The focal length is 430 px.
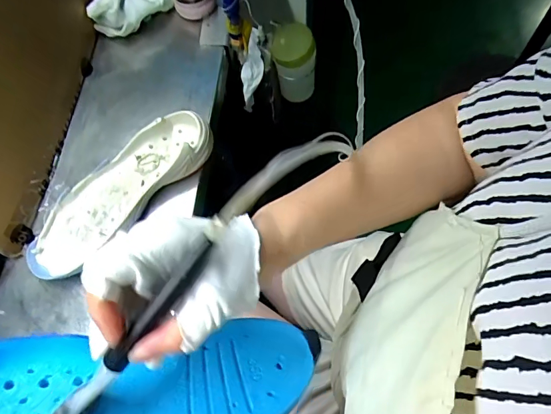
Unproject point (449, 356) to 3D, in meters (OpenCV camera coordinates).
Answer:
(0.087, 0.074, 0.215)

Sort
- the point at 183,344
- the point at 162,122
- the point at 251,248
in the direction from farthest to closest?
1. the point at 162,122
2. the point at 251,248
3. the point at 183,344

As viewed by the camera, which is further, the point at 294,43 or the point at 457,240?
the point at 294,43

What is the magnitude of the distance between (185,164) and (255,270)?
344 mm

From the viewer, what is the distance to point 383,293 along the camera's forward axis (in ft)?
0.975

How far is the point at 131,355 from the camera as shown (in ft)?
0.819

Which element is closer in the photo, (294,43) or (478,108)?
(478,108)

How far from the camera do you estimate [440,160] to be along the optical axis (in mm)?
324

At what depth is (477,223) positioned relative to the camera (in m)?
0.243

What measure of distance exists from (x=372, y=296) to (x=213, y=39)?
55.5 cm

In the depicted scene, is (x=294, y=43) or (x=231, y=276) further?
(x=294, y=43)

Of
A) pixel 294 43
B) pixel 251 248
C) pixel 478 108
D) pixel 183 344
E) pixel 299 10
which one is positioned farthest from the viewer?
pixel 299 10

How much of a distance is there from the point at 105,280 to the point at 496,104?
0.266 metres

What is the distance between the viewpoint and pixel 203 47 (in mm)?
705

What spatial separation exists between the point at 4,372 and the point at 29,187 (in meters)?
0.360

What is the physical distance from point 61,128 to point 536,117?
0.608m

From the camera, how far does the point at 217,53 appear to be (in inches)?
27.60

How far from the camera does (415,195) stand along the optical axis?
0.335 m

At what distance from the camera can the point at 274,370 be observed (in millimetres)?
326

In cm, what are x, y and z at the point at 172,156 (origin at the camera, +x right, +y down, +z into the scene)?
(-14.1, -6.9, 59.6)

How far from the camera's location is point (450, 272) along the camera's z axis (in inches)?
9.59

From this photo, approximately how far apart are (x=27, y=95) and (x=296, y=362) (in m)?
0.501

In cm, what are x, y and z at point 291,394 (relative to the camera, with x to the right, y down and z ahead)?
(1.1, 13.5, 31.2)
